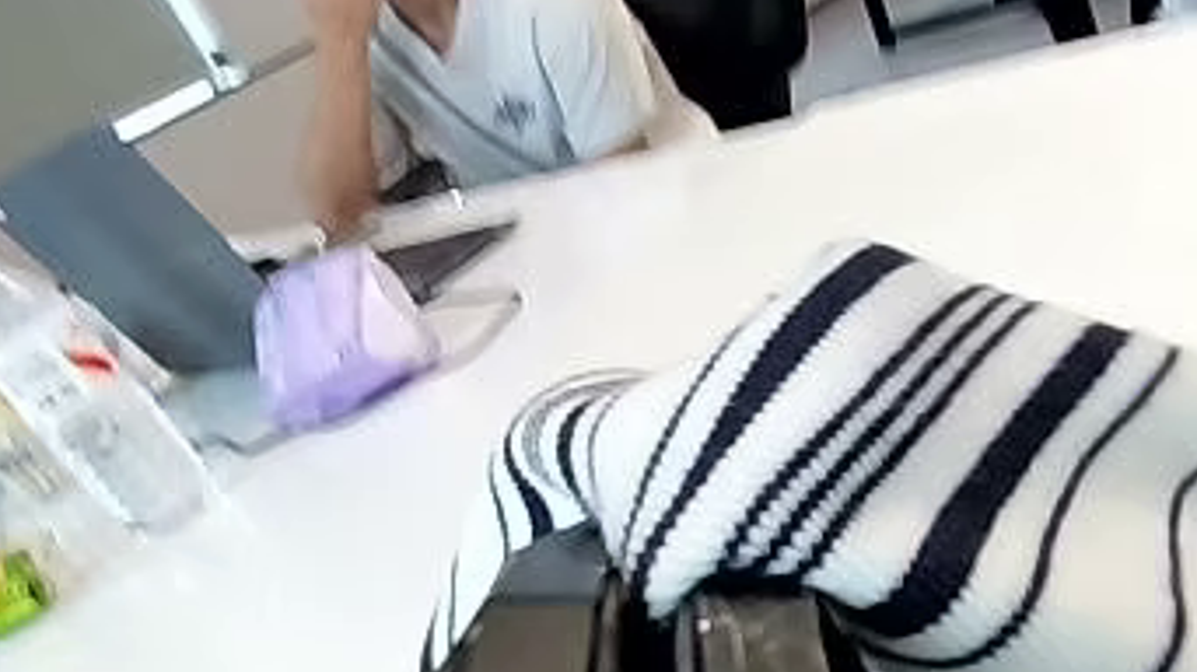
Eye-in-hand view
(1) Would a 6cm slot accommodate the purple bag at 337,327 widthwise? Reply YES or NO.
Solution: NO
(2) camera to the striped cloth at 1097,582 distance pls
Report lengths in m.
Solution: Looks like 0.085m.
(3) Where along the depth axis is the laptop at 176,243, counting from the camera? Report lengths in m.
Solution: 0.831m or so.
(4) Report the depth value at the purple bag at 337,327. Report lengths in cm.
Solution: The purple bag at 337,327 sits about 71.9cm away.
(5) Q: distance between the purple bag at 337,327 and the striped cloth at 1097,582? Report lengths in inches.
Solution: They're about 27.6in apart.
